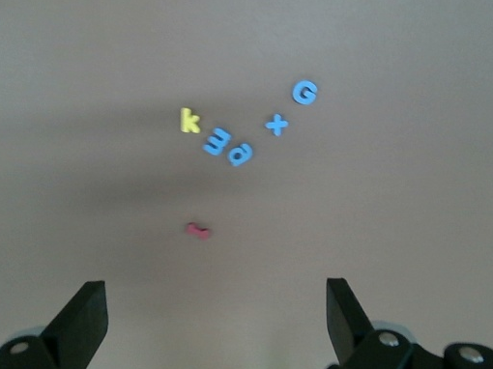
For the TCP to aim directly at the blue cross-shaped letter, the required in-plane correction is 0.061m to the right and 0.054m up.
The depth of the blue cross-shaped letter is 0.507m.
